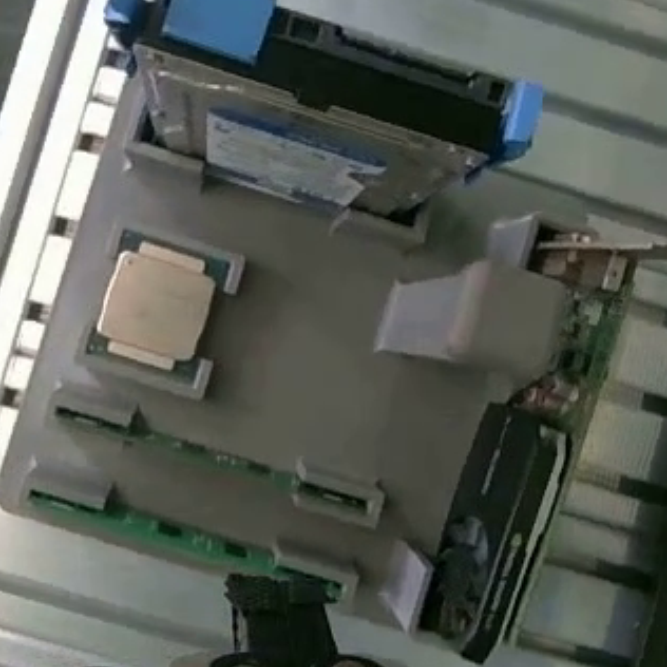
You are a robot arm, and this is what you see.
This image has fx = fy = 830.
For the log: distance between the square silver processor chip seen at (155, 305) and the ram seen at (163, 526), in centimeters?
About 9.5 centimeters.
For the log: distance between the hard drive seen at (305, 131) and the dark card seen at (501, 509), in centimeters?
About 15.8 centimeters.
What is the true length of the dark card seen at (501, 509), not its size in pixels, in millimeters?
Somewhere around 92 millimeters.
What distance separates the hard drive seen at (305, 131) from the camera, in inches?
The depth is 9.8 inches.
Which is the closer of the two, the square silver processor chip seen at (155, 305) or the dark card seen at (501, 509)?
the dark card
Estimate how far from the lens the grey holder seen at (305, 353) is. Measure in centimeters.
Its depth is about 36.7 centimeters.
